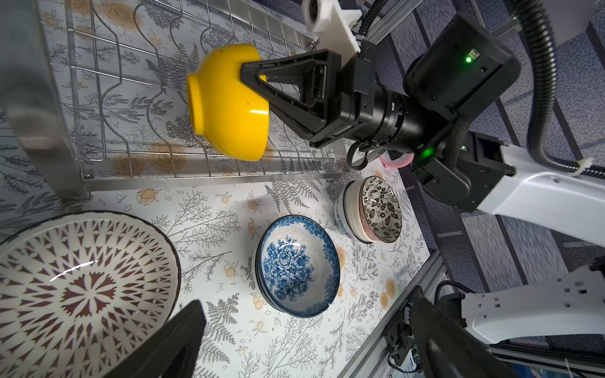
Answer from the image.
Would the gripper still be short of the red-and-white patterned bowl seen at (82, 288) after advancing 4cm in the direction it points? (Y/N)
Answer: Y
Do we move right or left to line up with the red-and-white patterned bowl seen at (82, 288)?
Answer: left
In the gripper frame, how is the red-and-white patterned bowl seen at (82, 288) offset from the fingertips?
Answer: left: 19.3cm, down: 6.7cm, forward: 6.5cm
